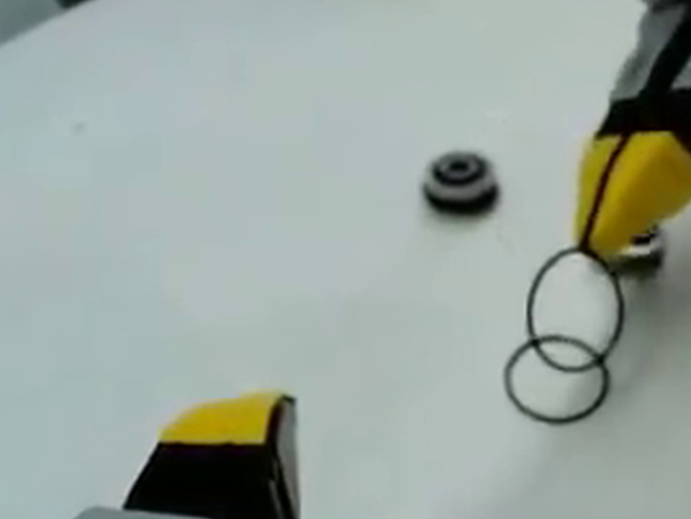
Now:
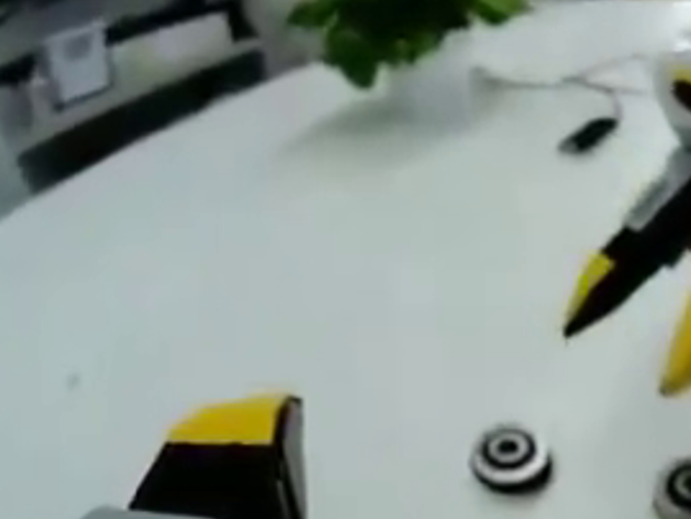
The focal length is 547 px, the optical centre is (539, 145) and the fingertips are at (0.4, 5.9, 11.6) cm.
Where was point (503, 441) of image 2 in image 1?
[455, 161]
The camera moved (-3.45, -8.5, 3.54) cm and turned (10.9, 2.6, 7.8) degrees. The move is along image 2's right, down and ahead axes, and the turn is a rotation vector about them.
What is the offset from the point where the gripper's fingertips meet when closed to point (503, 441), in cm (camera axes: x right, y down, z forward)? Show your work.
Match in image 1: (455, 161)
Lens distortion: too large to triangulate
Depth ≈ 26.6 cm
Right of the camera ≈ -2.0 cm
Down from the camera ≈ 16.1 cm
Offset = (right, down, depth) − fingertips = (-2.0, 16.1, 26.6) − (0.4, 5.9, 11.6) = (-2.4, 10.2, 15.0) cm
If I closed now, would that point be between the fingertips? no
